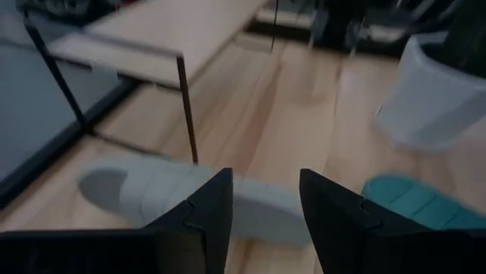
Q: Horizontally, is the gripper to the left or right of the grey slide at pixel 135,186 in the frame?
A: right
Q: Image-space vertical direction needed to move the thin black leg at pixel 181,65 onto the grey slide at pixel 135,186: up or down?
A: down
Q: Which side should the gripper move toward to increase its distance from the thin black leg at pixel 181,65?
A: right
